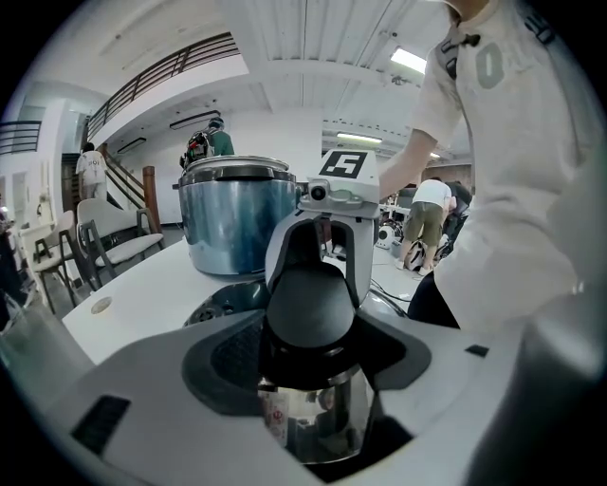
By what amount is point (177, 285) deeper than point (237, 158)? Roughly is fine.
30mm
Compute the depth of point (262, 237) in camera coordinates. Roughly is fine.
225mm
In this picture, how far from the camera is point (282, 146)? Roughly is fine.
2616mm
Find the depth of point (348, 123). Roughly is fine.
3070mm
